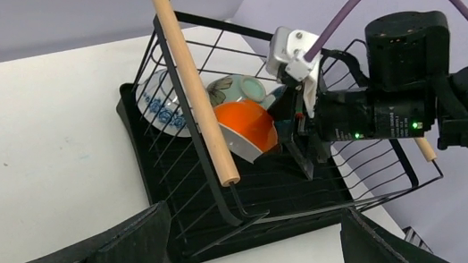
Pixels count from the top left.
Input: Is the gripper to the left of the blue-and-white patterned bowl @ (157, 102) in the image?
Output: No.
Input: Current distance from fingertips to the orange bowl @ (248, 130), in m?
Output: ~0.284 m.
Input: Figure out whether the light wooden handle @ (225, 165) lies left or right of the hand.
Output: Left.
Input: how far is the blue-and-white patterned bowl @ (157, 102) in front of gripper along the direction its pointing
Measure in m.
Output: ~0.307 m.
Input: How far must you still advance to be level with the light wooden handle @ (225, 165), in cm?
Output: ~12.6 cm.
